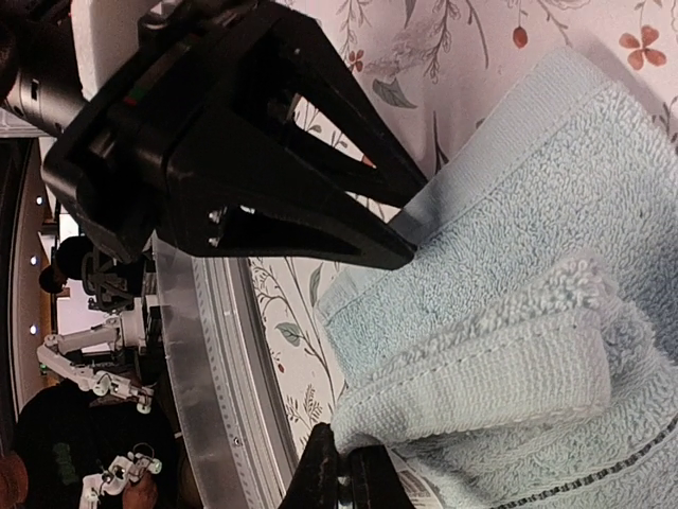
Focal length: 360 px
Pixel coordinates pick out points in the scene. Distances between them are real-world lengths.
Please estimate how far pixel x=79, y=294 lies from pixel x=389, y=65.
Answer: About 299.6 cm
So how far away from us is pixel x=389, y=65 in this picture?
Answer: About 14.6 cm
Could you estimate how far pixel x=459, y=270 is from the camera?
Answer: About 11.4 cm
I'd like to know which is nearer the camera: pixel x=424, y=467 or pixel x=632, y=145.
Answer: Pixel x=632, y=145
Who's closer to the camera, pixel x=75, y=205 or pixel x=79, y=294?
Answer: Pixel x=75, y=205
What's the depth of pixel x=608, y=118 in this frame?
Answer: About 7.0 cm
